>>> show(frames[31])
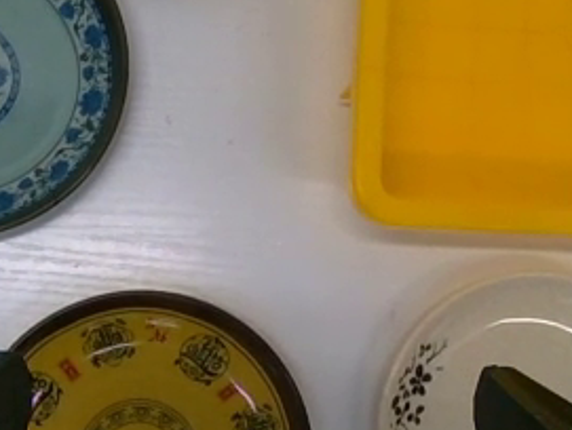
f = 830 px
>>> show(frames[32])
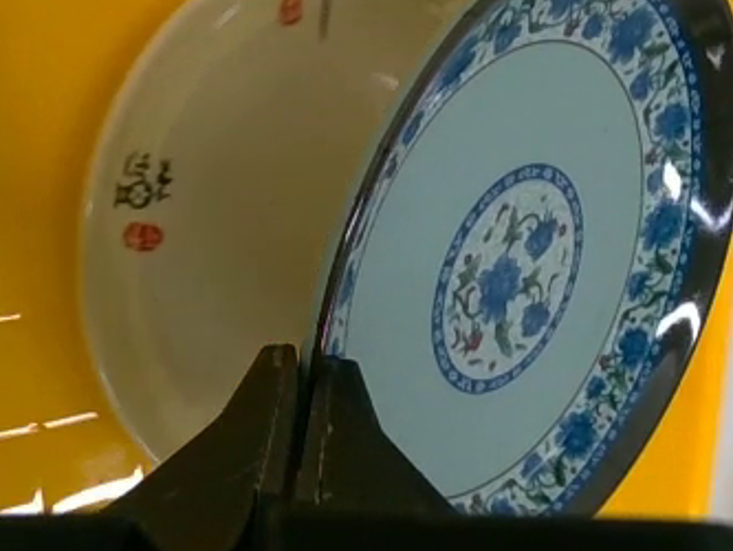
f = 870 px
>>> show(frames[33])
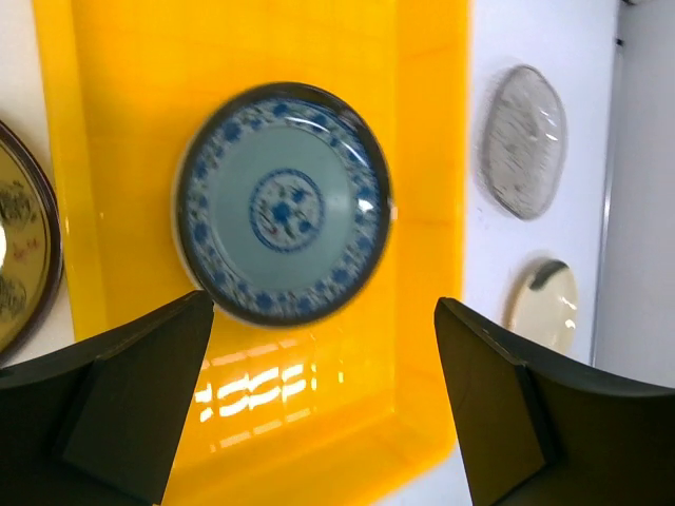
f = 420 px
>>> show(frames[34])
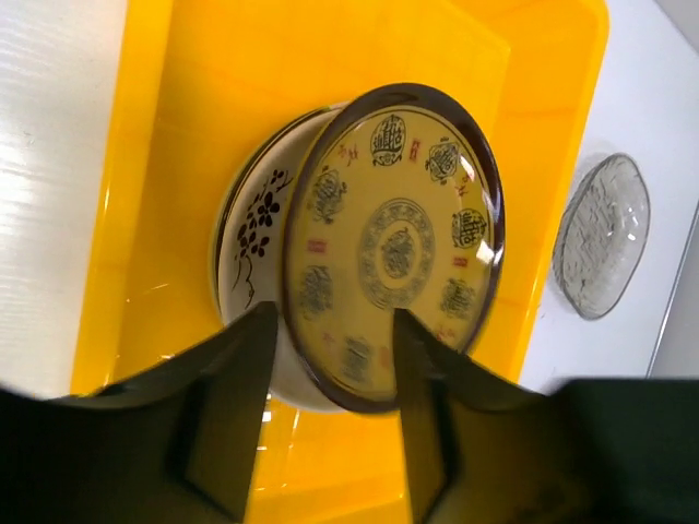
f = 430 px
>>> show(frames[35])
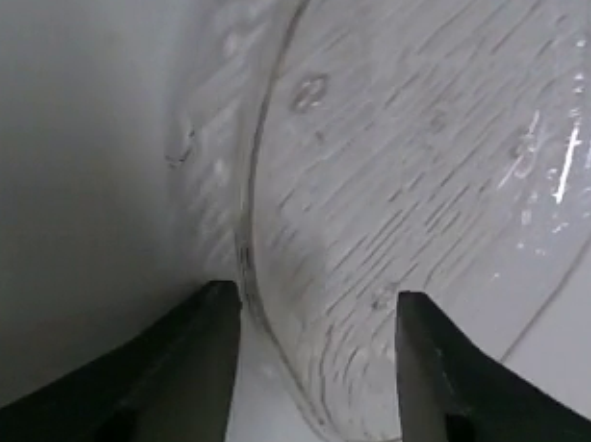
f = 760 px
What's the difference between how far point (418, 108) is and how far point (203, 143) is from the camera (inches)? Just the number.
1.5
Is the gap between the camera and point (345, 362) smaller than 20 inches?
Yep
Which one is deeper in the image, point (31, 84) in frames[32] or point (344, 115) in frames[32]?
point (344, 115) in frames[32]
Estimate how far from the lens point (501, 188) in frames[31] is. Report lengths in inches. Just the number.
16.0
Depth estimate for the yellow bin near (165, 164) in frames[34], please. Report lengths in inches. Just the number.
7.5
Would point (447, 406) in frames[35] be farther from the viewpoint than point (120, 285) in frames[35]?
Nope
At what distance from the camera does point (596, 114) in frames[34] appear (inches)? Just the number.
14.7
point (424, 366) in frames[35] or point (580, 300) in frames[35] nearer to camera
point (424, 366) in frames[35]
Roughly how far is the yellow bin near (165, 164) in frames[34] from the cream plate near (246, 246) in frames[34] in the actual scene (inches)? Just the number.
2.3
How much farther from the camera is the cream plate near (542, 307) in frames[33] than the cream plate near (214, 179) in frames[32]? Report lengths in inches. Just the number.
11.8
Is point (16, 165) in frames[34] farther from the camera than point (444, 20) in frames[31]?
Nope
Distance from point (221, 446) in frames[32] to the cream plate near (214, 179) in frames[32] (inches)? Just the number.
4.9
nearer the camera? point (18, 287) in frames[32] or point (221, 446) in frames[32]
point (221, 446) in frames[32]
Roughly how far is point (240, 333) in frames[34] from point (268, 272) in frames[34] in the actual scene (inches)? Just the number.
2.3
